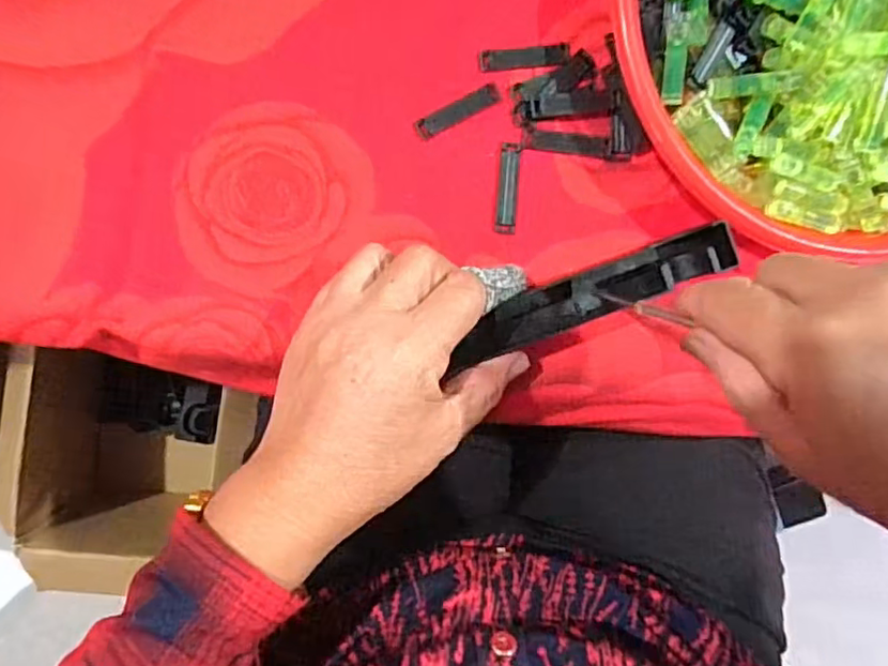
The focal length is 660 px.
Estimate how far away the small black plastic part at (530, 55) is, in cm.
33.4
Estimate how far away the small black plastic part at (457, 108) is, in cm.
33.3
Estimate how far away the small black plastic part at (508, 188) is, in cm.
33.6
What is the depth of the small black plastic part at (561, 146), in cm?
33.7
